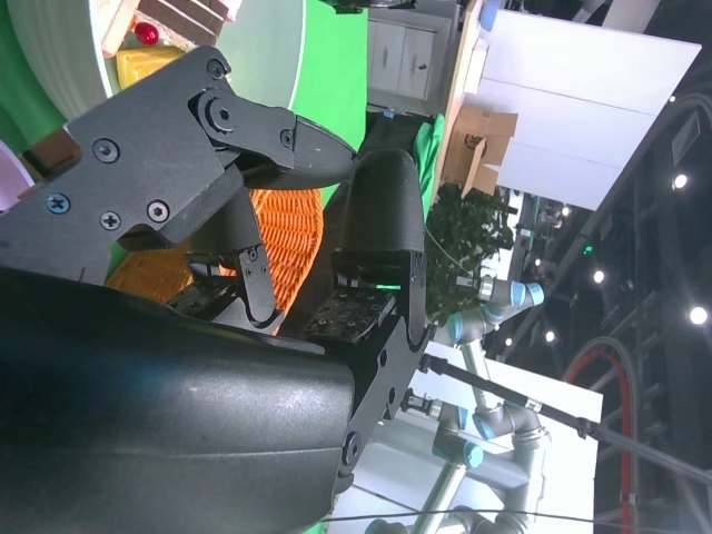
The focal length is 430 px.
How do the spot at x=660, y=404 and the spot at x=524, y=21 compare, which is closer to the camera?
(A) the spot at x=524, y=21
(B) the spot at x=660, y=404
-> (A)
Please estimate how far the spot at x=665, y=146 lies from the spot at x=524, y=21.
(A) 5 feet
(B) 46 feet
(C) 11 feet
(D) 22 feet
-> (C)
Estimate how far from the lens the spot at x=550, y=483 is.
(A) 5 feet
(B) 3 feet
(C) 2 feet
-> (A)
Find the distance between the spot at x=453, y=467 and the camera.
(A) 6 feet
(B) 4 feet
-> (B)
Would the spot at x=309, y=471 be more than 0.71 feet from the camera in this shot?
(A) No
(B) Yes
-> (A)
